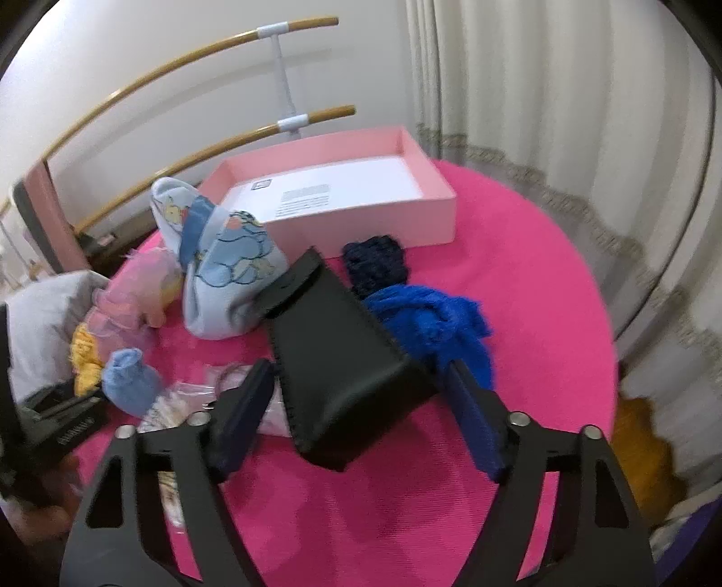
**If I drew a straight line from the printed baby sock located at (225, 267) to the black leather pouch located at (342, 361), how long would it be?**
11.7 cm

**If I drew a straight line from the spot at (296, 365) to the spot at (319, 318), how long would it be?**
2.6 cm

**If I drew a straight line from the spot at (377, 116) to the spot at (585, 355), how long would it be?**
164.3 cm

